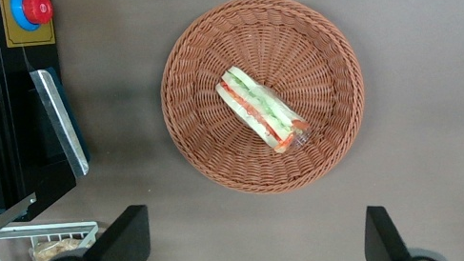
Euclidean distance to the round reddish-brown wicker basket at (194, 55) from fingertips (millimeters) = 420
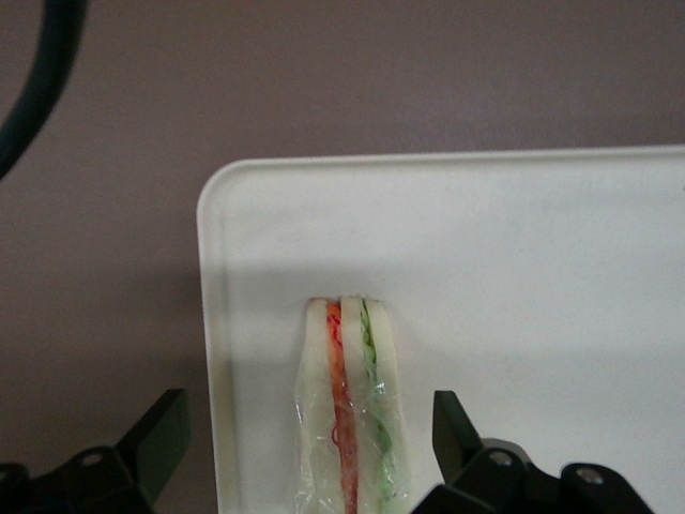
Euclidean distance to the sandwich at (348, 412) from fingertips (millimeters) = 55
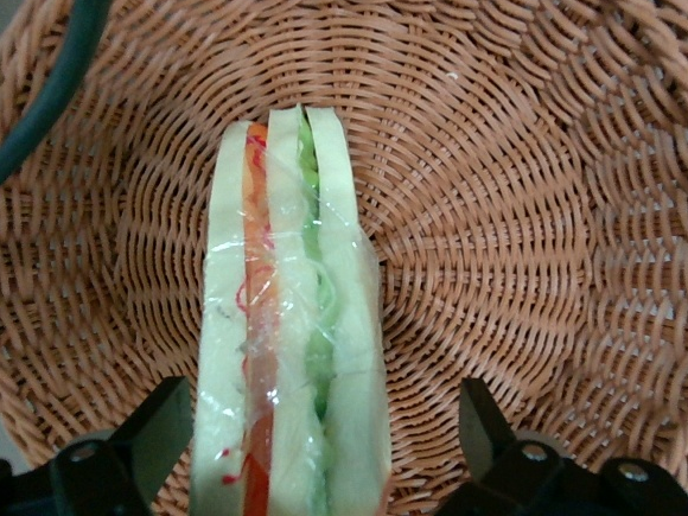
Euclidean distance to the basket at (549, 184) from fingertips (millimeters) = 120
